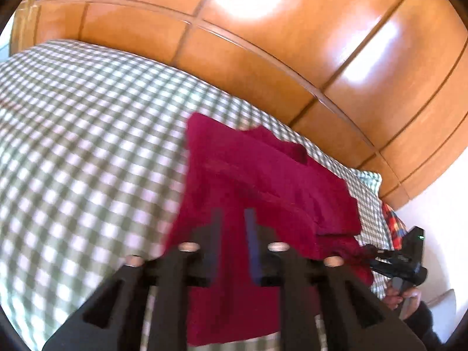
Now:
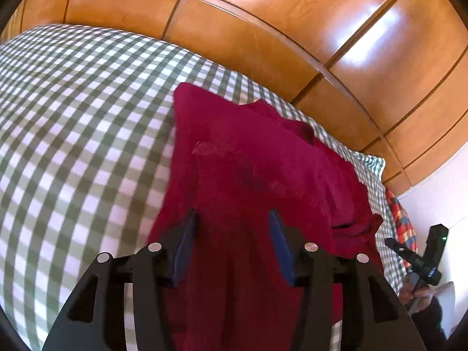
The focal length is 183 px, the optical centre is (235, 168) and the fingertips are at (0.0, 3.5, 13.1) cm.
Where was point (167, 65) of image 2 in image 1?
[179, 93]
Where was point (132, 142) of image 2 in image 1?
[150, 160]
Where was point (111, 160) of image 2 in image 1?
[133, 173]
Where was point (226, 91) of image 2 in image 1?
[230, 118]
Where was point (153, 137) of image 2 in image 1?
[167, 156]
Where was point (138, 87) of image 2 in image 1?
[154, 112]
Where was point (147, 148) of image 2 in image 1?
[162, 165]
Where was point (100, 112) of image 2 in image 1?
[121, 133]
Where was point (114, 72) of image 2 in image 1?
[132, 97]
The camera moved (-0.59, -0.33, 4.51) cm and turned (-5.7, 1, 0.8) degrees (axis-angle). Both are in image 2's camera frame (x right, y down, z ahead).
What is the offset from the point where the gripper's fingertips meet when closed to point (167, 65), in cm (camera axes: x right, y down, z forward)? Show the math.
In image 1: (179, 93)
Lens distortion: too large to triangulate
Depth by eye ~ 25.3 cm
Right of the camera ~ -11.3 cm
Down from the camera ~ -17.1 cm
Offset = (right, down, depth) - fingertips = (-11.3, -17.1, 25.3) - (0.0, 3.5, 13.1) = (-11.3, -20.6, 12.2) cm
Between the fingers? no
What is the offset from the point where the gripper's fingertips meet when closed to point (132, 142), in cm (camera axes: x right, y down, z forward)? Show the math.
In image 1: (150, 160)
Lens distortion: too large to triangulate
Depth by eye ~ 16.4 cm
Right of the camera ~ -10.4 cm
Down from the camera ~ -2.6 cm
Offset = (right, down, depth) - fingertips = (-10.4, -2.6, 16.4) - (0.0, 3.5, 13.1) = (-10.4, -6.1, 3.3) cm
Between the fingers? no
